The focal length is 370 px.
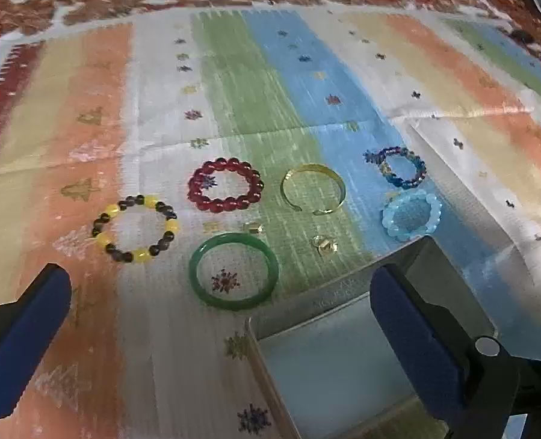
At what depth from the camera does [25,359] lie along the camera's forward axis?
0.07m

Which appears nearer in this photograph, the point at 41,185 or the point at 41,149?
the point at 41,185

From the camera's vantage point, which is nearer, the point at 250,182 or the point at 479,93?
the point at 250,182

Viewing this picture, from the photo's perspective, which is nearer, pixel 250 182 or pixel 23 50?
pixel 250 182

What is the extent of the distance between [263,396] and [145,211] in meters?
0.20

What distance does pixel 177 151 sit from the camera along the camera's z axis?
39.7cm

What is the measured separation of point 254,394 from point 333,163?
0.845 ft

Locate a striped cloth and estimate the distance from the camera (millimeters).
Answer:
[105, 106], 443 millimeters

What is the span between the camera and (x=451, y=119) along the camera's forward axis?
0.48 meters

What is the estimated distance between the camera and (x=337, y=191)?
379 mm

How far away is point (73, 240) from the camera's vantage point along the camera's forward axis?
307 millimetres

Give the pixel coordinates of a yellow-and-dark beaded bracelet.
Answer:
(135, 228)

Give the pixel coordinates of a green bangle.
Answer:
[233, 272]

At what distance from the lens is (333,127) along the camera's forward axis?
1.455ft

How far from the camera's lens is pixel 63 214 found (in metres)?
0.32

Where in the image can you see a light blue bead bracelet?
[412,213]

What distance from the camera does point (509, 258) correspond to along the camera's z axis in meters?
0.31

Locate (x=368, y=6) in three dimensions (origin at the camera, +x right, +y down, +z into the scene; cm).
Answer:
(25.3, -49.6, 76.0)

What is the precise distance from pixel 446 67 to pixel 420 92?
5.78 inches

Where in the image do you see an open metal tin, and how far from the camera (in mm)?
[340,365], 259 mm

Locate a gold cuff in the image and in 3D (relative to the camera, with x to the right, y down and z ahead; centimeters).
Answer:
(314,189), at (4.6, -3.1, 38.0)

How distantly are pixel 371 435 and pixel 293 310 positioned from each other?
0.367 feet

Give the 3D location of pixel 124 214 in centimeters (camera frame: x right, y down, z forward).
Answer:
(-13.8, -0.3, 33.4)
